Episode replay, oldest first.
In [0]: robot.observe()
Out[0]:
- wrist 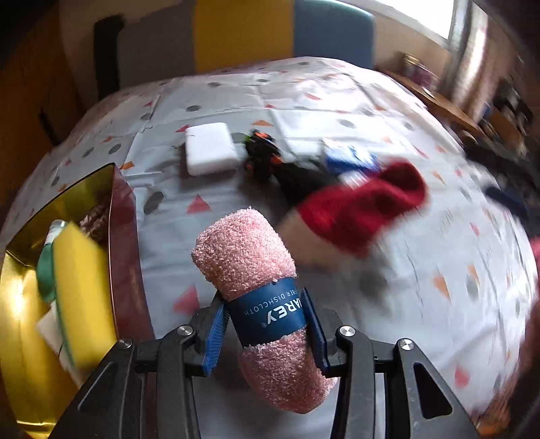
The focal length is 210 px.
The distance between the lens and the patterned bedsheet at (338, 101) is 36.9 centimeters.
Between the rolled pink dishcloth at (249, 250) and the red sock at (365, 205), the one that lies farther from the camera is the red sock.
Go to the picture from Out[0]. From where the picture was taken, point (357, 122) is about 32.0 centimeters away.
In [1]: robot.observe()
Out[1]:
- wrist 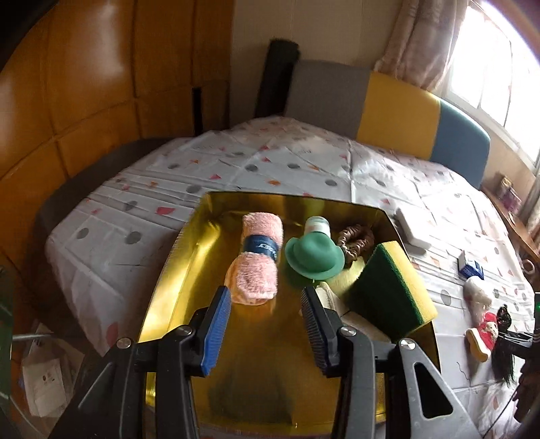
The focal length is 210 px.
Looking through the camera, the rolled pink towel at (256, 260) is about 22.0 centimeters away.
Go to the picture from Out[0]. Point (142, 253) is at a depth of 17.4 centimeters.
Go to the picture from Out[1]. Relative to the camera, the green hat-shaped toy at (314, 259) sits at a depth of 23.2 centimeters.
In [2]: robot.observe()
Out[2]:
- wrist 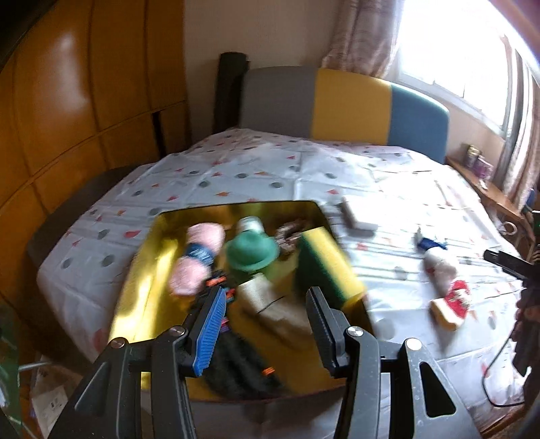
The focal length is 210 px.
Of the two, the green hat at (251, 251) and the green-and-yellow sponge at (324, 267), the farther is the green hat.
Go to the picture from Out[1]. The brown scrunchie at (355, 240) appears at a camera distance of 29.0 centimeters.
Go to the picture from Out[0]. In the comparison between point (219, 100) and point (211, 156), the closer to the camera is point (211, 156).
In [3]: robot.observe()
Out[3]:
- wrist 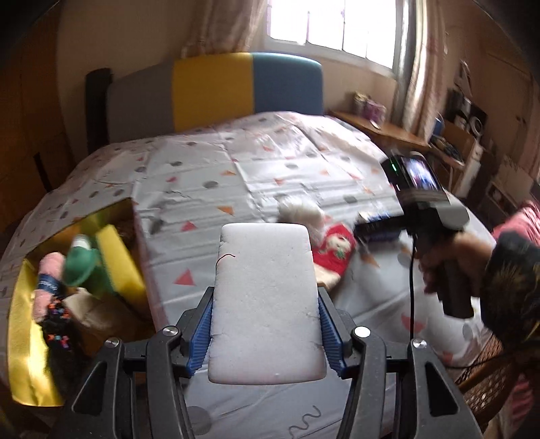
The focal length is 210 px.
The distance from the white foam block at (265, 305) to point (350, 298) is 17.3 centimeters.
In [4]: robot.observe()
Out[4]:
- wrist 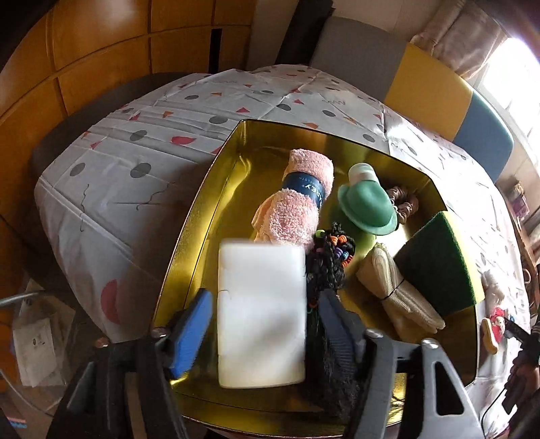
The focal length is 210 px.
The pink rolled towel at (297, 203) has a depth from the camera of 16.8 centimeters.
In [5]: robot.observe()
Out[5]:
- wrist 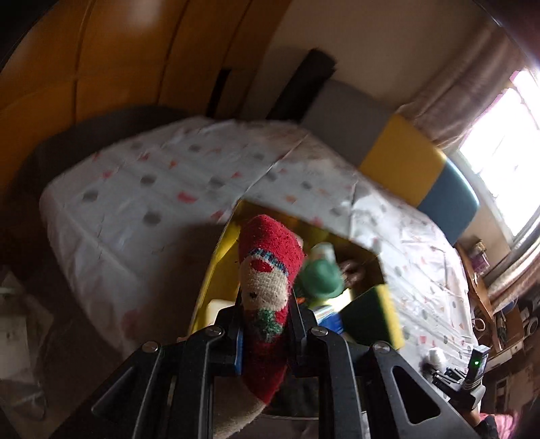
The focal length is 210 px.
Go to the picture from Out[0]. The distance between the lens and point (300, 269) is 17.3 centimeters.
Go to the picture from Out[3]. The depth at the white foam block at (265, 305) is 10.0 centimeters.
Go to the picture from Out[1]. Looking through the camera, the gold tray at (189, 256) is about 25.3 centimeters away.
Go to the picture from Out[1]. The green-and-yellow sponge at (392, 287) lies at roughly 18.0 centimeters from the camera.
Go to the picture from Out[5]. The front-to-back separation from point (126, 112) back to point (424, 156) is 27.2 centimeters.
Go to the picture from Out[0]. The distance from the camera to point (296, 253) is 16.5 centimeters.
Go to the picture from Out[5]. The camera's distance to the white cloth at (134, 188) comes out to 30.8 centimeters.
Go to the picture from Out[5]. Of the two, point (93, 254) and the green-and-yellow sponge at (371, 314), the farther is the green-and-yellow sponge at (371, 314).
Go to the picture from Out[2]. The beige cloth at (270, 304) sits 22.7 centimeters from the camera.
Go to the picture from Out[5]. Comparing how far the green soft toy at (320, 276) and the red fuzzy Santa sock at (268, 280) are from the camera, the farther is the green soft toy.
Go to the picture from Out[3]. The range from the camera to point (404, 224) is 20.3 centimeters.
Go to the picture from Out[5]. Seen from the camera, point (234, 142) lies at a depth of 54.2 centimeters.
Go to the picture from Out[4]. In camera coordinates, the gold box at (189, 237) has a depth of 14.1 centimeters.
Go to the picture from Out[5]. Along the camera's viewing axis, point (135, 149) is 37.6 centimeters out.
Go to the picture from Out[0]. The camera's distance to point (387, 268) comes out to 17.5 centimeters.
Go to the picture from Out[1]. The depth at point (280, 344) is 19.3 centimeters.
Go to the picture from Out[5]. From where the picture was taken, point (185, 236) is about 29.0 centimeters away.
